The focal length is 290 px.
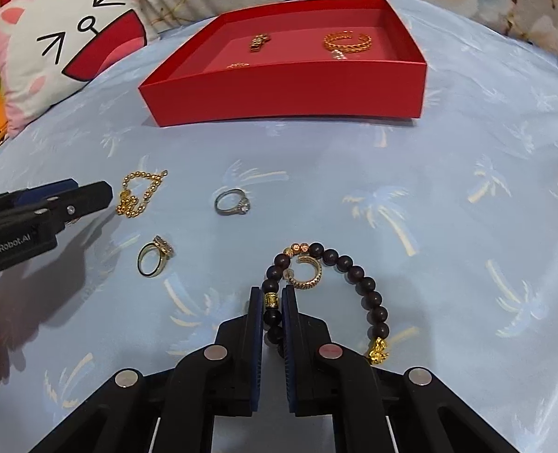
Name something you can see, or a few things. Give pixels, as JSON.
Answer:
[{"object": "dark bead bracelet", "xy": [365, 280]}, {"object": "gold hoop earring", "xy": [306, 273]}]

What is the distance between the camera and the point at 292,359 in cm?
7.5

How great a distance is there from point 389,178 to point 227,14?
362mm

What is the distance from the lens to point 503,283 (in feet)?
0.394

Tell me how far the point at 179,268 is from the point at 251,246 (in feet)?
0.138

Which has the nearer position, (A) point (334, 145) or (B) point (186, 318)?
(B) point (186, 318)

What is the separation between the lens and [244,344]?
81 millimetres

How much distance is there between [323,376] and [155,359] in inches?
3.60

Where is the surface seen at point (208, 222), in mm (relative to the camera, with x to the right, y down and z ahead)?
(-43, -2, 170)

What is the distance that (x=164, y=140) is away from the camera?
235 mm

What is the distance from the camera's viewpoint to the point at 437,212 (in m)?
0.155

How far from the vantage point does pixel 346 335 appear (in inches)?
4.72

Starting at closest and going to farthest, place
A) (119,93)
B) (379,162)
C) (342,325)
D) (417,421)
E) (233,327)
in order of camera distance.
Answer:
(417,421)
(233,327)
(342,325)
(379,162)
(119,93)

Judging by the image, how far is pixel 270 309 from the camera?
120 mm

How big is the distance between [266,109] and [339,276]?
150 millimetres

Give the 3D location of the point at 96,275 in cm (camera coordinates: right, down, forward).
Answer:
(-11.6, 3.1, 15.4)

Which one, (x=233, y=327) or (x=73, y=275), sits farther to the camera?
(x=73, y=275)

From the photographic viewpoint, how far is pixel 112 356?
121 mm
